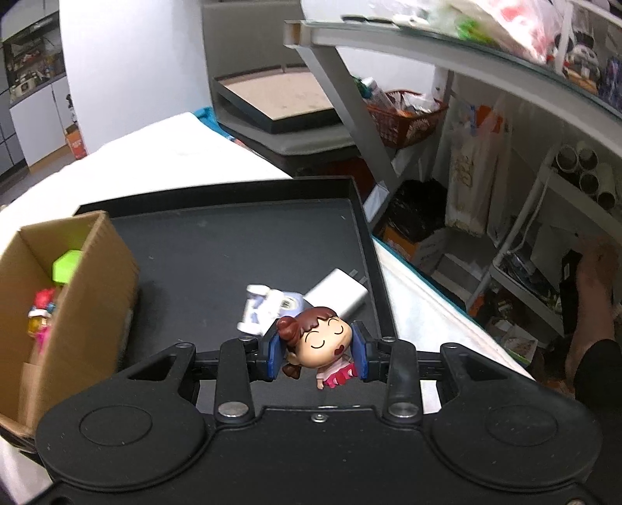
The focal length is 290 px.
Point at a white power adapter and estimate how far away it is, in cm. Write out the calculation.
Location: (336, 297)
Endpoints: (322, 280), (353, 311)
Size in pixels = sqrt((353 - 322)^2 + (311 - 280)^2) = 44 px
Actual size ≈ 4.1 cm
Depth = focal length * actual size / size in pixels = 290 * 4.1 / 44 = 27.0 cm
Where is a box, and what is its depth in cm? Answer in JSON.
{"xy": [78, 311], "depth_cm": 15.6}
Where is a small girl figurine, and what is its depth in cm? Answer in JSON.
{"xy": [321, 344], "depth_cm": 11.8}
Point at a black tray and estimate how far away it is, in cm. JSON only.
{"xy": [233, 233], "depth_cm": 33.1}
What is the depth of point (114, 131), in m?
1.210
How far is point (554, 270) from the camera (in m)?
0.505
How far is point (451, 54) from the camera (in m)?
0.193
